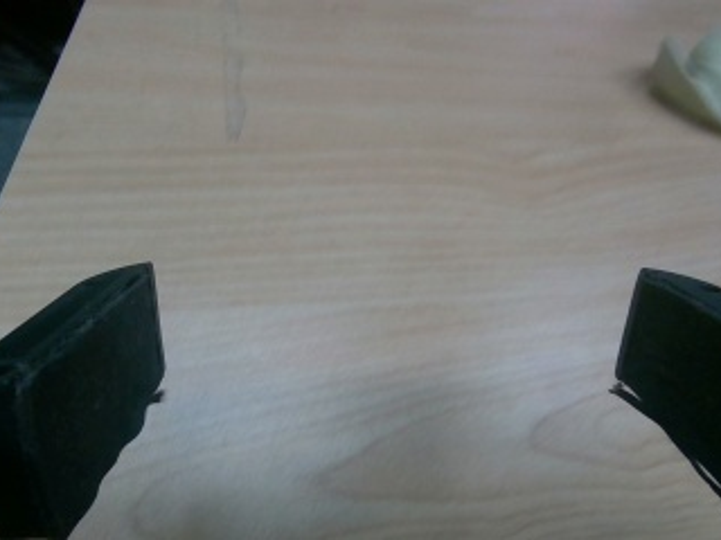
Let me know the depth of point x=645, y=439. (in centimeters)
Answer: 13.4cm.
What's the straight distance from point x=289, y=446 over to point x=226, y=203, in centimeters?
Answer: 9.2cm.
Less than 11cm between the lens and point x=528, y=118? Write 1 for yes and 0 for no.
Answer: 0
